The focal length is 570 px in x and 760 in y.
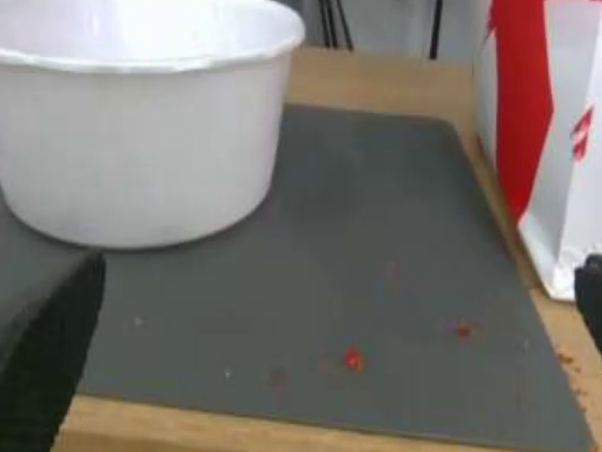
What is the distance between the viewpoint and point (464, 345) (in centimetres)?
29.4

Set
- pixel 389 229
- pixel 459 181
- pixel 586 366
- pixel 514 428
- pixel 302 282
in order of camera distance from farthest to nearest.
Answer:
pixel 459 181 > pixel 389 229 > pixel 302 282 > pixel 586 366 > pixel 514 428

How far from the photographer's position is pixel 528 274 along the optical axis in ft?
1.19

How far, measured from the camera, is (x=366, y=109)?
0.61 metres

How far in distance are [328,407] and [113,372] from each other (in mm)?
100

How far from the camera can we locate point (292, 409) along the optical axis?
0.25 metres

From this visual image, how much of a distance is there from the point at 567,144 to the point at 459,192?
136 mm

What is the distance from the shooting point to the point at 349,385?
0.862 feet

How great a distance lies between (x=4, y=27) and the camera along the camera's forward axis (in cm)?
41.2

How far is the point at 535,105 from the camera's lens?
344 millimetres

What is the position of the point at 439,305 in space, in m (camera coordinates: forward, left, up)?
(0.324, -0.079, -0.034)

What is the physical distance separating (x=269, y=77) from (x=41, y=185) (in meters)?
0.14

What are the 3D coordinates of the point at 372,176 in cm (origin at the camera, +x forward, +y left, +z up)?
(46.8, -5.8, 3.0)

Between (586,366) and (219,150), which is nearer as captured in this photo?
(586,366)

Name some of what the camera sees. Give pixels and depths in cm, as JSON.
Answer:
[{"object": "large white bowl", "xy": [122, 101], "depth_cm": 29.5}]

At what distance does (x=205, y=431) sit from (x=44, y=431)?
14.7cm

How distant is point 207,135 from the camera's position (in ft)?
1.07

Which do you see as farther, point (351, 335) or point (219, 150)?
point (219, 150)
